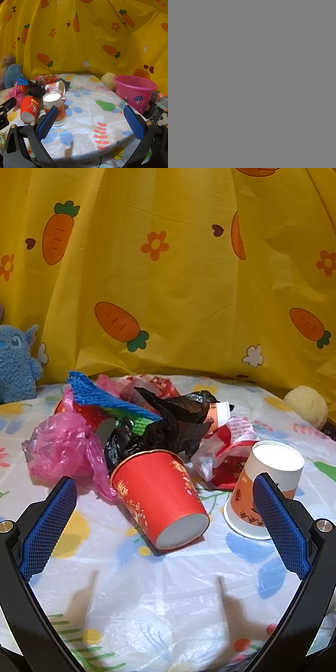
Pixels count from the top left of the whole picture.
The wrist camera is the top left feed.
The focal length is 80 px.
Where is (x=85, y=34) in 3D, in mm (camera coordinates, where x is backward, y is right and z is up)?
(-531, 9, 376)

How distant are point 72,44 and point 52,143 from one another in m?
0.539

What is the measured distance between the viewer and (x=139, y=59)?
47.3 cm

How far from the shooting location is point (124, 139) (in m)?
0.151

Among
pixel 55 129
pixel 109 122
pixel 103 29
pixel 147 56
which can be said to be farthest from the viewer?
pixel 103 29

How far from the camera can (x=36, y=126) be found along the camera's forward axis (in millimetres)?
64

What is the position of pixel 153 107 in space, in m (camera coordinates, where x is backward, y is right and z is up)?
(-0.323, 0.407, -0.142)

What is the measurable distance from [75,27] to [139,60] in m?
0.521

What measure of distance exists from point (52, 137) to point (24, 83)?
0.271m

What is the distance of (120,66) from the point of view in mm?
659

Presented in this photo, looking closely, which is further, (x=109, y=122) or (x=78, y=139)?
(x=109, y=122)

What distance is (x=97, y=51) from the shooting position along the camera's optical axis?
0.611 meters

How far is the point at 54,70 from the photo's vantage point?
0.623 meters

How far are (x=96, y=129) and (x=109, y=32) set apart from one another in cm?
67.7

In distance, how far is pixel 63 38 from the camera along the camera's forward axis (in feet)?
1.579

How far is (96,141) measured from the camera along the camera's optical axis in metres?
0.153

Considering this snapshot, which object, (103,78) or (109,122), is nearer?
(109,122)
